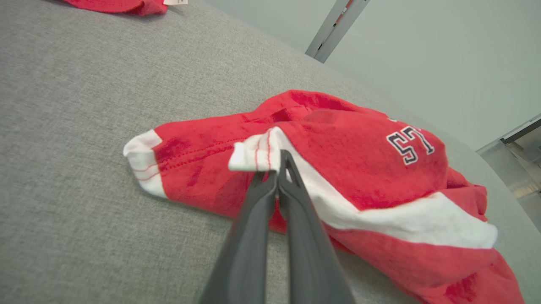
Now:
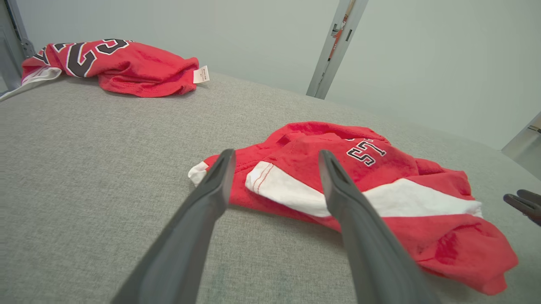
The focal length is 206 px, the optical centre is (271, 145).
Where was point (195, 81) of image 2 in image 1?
[166, 1]
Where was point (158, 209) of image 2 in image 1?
[66, 201]
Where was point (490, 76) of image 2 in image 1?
[491, 78]
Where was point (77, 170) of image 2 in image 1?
out of view
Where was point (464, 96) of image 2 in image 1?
[460, 93]
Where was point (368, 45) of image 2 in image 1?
[386, 12]
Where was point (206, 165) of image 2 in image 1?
[158, 138]
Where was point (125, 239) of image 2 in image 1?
[0, 253]
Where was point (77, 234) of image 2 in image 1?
out of view
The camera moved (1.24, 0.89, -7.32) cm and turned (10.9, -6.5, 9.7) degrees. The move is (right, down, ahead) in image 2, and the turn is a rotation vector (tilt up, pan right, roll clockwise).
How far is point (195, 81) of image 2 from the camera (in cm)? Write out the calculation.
Match in image 1: (166, 1)
Lens distortion: small
Without the rotation = (166, 1) rotated by (-10.9, 6.5, -9.7) degrees = (186, 73)
Shift in x = 186 - 195 = -9 px, too small to triangulate
Estimated depth ≈ 35.1 cm
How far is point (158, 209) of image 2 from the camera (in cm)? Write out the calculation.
Match in image 1: (66, 201)
Lens distortion: too large to triangulate
Estimated depth ≈ 17.4 cm
